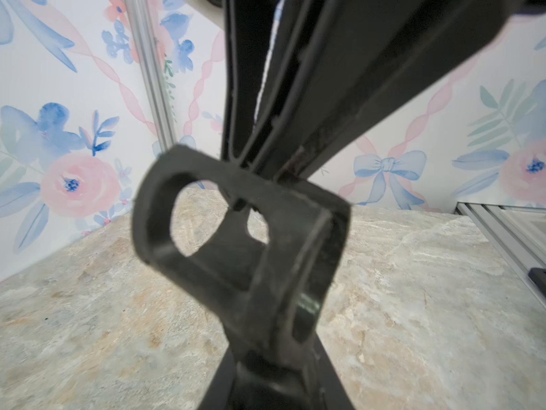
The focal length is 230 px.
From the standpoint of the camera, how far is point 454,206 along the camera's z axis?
48.4 centimetres

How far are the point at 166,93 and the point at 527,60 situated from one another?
720 millimetres

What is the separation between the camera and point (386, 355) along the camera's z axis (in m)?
0.220

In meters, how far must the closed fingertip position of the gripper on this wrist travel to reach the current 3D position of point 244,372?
0.037

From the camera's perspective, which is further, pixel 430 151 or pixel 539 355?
pixel 430 151

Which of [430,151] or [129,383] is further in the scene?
[430,151]

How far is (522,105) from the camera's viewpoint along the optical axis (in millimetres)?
387

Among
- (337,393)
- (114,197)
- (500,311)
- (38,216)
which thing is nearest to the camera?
(337,393)

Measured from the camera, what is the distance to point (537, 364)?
206 mm

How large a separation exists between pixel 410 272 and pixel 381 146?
0.263m

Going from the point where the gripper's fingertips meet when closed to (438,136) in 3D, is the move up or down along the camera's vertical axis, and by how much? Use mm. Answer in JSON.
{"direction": "up", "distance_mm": 175}

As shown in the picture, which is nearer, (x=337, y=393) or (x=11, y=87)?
(x=337, y=393)

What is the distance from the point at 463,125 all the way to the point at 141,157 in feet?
2.320

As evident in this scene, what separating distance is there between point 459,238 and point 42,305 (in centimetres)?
62.0

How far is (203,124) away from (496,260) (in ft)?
2.072

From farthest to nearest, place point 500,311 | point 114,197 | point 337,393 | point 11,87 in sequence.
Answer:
point 114,197, point 11,87, point 500,311, point 337,393

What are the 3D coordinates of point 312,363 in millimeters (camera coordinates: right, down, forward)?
(12, 43, 66)

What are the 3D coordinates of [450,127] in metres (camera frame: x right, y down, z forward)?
(0.335, -0.137, 0.430)

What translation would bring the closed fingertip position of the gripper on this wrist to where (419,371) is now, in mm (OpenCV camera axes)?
(133, 92, 112)

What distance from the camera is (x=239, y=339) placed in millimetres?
56

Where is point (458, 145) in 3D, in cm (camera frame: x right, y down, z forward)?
(35.8, -10.7, 43.7)

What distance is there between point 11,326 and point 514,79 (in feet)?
2.603

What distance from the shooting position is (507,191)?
0.445 meters

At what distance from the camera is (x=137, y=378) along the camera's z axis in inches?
8.52

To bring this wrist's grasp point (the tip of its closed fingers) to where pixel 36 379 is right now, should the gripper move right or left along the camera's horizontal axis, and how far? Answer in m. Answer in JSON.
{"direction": "left", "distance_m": 0.231}

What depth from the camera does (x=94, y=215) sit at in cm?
49.0

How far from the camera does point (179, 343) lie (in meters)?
0.244
